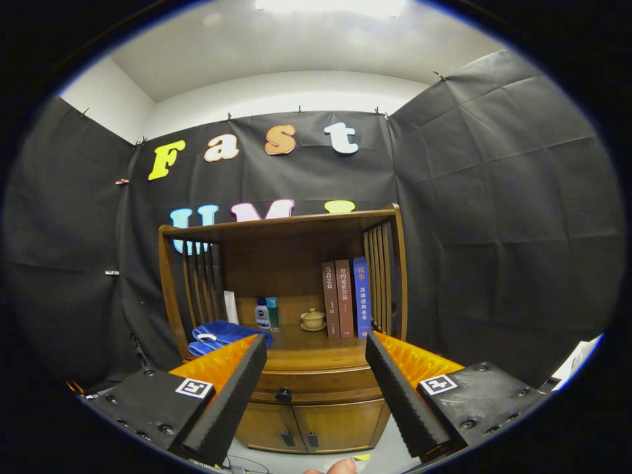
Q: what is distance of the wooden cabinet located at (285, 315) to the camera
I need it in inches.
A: ~28.7 inches.
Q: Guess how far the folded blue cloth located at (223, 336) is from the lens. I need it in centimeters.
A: ~47.1 centimeters.
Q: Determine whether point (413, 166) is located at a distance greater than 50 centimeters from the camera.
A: Yes.
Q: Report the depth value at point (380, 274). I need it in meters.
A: ~0.559 meters.
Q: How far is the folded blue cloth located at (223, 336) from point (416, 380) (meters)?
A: ~0.542 meters.
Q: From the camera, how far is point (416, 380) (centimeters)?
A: ~7.0 centimeters.
